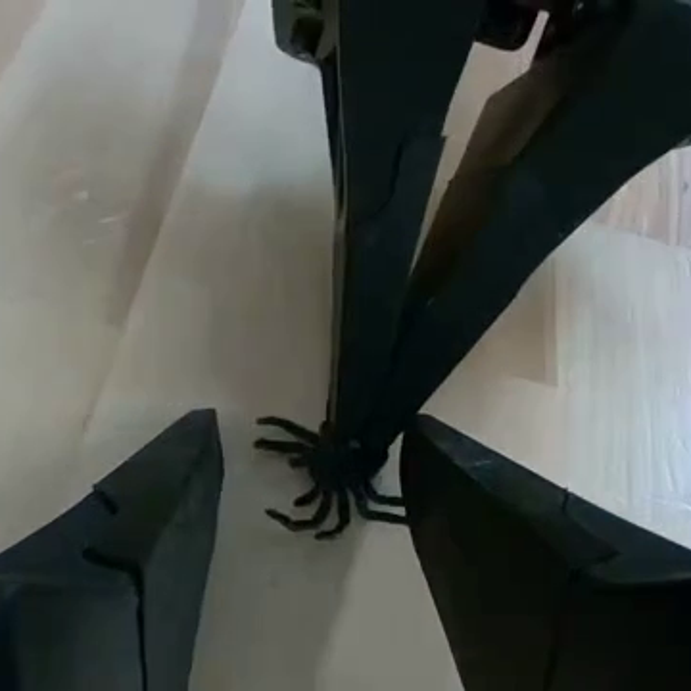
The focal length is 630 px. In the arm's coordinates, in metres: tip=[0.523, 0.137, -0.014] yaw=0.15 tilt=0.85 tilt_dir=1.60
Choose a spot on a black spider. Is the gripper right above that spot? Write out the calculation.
Black spider: pixel (340, 467)
Going straight down, the gripper lands at: (323, 451)
Error right in the image ≈ 0.001 m
Error up in the image ≈ -0.004 m
Image right, in the arm's axes = (cos(yaw), sin(yaw)) = (cos(0.15), sin(0.15)) = (0.989, 0.149)
Image up, in the arm's axes = (-sin(yaw), cos(yaw)) = (-0.149, 0.989)
Move = error right · image right + error up · image up = 0.001 · (0.989, 0.149) + (-0.004) · (-0.149, 0.989) = (0.002, -0.004) m
New position = tip + move = (0.523, 0.137) + (0.002, -0.004) = (0.525, 0.133) m
Length of the move = √(0.002² + (-0.004)²) = 0.004 m
Lined up (within 0.02 m)? 0.004 < 0.02, so yes
